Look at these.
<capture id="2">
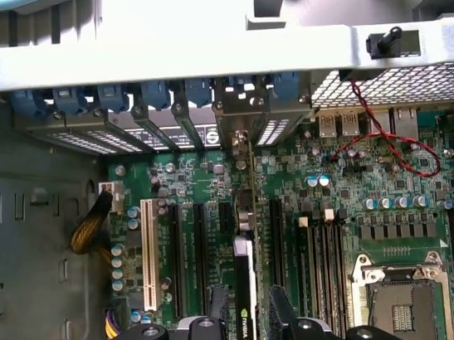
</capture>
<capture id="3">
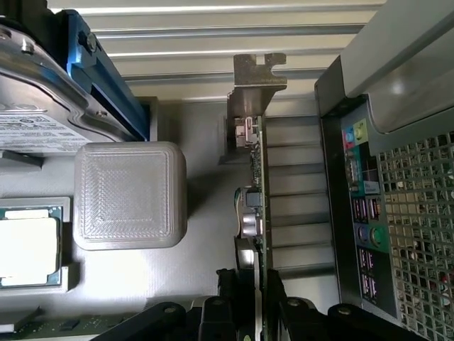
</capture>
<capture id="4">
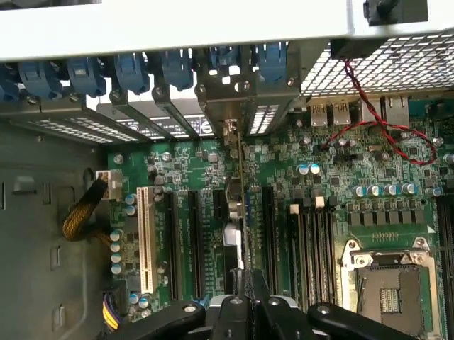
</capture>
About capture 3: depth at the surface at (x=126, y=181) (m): 0.072
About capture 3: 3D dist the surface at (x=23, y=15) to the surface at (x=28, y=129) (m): 0.079
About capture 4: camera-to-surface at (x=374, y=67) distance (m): 0.154
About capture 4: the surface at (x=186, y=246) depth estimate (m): 0.237
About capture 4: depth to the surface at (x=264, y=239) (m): 0.235
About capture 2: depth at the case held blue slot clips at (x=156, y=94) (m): 0.151
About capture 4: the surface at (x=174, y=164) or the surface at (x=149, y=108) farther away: surface at (x=174, y=164)
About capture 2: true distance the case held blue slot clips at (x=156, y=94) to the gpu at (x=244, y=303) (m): 0.133
